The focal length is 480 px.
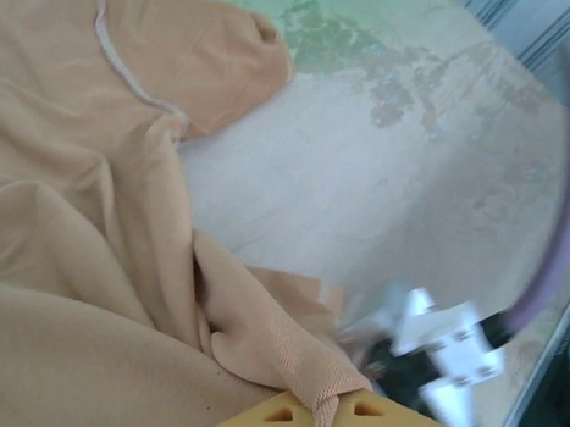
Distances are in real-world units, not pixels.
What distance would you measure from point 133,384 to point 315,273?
15.8cm

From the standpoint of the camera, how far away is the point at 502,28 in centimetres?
58.5

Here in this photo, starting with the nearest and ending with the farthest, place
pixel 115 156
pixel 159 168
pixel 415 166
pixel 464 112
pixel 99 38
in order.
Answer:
pixel 159 168 < pixel 115 156 < pixel 99 38 < pixel 415 166 < pixel 464 112

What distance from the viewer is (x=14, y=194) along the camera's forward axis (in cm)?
28.4

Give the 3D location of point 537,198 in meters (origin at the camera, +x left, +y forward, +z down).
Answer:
(-0.248, 0.451, -0.015)

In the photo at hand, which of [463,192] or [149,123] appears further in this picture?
[463,192]

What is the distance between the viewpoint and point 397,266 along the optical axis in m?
0.374

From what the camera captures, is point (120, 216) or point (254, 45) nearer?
point (120, 216)

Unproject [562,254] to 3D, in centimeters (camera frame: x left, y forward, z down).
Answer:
(-8.4, 13.8, 1.2)

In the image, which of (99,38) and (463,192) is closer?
(99,38)

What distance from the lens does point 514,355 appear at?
373mm

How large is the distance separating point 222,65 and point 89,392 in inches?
10.05

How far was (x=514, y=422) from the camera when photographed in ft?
1.140

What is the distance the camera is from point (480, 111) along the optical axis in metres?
0.473

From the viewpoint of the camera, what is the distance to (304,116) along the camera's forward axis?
40.6 centimetres

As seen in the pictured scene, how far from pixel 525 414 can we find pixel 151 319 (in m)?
0.293

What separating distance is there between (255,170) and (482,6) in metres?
0.411

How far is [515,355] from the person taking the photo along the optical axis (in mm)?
373

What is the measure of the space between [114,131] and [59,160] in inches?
1.65

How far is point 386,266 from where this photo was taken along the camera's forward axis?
1.218 ft

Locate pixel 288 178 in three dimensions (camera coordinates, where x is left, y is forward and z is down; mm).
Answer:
(-3, 377, -27)

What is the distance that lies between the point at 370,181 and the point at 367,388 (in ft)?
1.063

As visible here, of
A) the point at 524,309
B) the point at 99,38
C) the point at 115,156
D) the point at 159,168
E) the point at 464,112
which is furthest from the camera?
the point at 464,112
